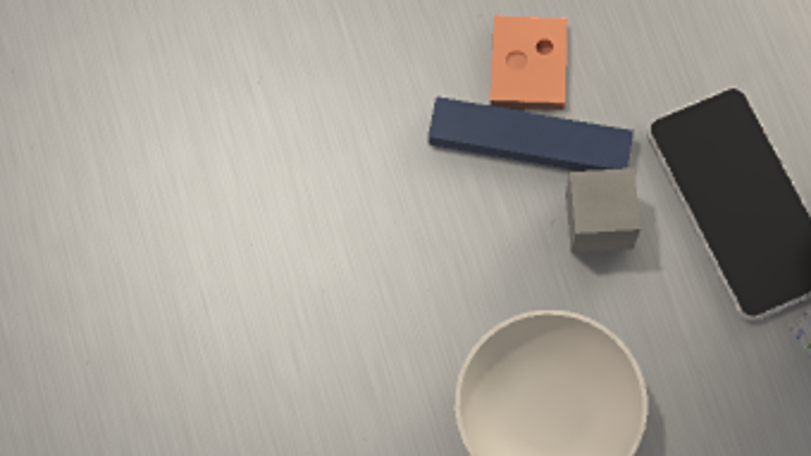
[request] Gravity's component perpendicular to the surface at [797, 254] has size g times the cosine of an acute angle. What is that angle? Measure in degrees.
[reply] 0 degrees
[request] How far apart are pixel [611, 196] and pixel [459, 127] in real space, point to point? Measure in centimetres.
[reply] 12 cm
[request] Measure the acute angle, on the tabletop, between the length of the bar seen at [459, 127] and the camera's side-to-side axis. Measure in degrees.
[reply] 11 degrees
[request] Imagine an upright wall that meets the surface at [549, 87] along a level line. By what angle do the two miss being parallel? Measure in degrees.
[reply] 90 degrees
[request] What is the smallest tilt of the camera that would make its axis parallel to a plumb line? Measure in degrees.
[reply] 19 degrees
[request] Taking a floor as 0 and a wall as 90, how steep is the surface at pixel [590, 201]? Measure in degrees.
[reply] 0 degrees
